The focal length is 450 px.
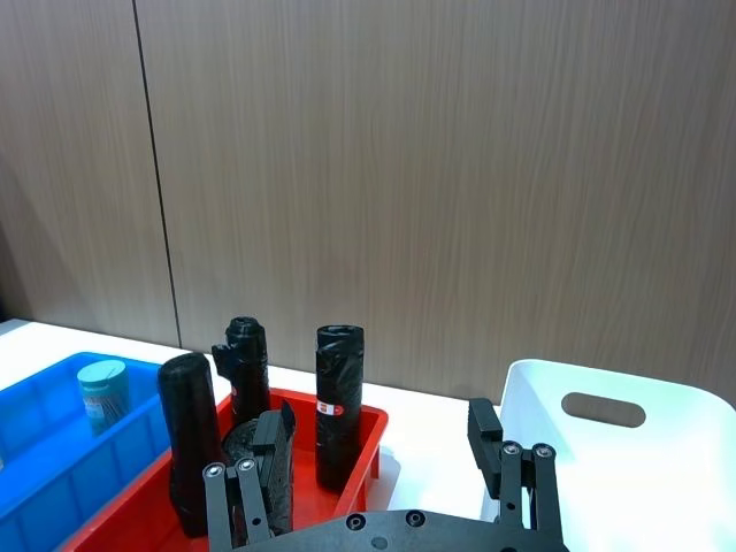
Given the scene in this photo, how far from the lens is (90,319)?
2.596 ft

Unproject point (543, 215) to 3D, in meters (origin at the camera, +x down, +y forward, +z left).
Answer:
(-0.071, 0.522, -0.205)

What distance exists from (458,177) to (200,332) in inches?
18.50

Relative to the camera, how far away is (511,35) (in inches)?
18.77

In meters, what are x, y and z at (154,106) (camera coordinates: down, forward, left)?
(-0.238, 0.629, 0.295)

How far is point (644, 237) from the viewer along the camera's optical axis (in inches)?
19.56

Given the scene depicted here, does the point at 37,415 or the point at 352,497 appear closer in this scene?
the point at 352,497

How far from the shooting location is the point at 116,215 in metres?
0.705

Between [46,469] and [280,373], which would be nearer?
[46,469]

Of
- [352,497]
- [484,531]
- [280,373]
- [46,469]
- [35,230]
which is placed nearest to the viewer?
[484,531]

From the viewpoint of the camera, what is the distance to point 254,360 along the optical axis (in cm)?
45.1

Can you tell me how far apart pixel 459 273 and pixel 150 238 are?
0.474 metres

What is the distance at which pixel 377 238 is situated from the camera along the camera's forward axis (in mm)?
591

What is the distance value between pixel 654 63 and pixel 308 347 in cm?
54.0

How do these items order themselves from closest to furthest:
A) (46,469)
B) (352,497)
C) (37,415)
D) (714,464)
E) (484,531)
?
1. (484,531)
2. (352,497)
3. (714,464)
4. (46,469)
5. (37,415)

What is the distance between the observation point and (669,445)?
0.452 meters

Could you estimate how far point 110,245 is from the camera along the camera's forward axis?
727 millimetres

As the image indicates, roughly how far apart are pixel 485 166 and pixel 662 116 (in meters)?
0.181

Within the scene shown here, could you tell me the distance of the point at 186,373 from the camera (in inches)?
14.10

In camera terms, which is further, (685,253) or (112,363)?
(112,363)

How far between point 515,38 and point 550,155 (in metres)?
0.129

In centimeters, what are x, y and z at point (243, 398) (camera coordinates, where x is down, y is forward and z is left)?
(12.4, 46.1, 12.5)

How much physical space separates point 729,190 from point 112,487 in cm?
68.9
